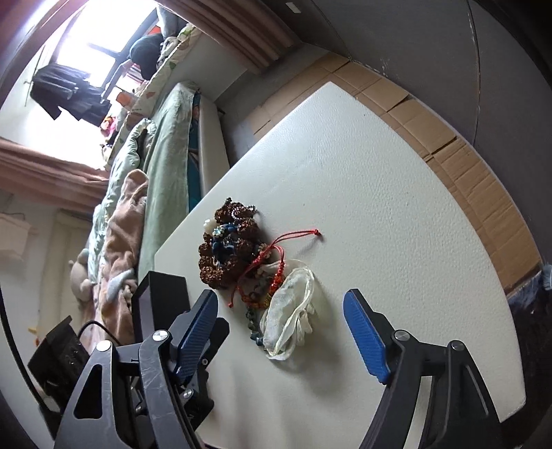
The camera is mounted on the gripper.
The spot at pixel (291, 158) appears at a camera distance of 206 millimeters.
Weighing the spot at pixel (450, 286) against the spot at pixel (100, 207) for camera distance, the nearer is the spot at pixel (450, 286).
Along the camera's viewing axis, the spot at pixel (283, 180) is 206 millimeters out.
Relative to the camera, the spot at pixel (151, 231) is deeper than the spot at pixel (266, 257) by 256 millimeters.
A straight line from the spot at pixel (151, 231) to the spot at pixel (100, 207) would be 1065 millimeters long.
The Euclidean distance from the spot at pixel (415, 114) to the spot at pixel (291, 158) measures 639 millimeters.
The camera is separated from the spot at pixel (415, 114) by 516 millimeters.
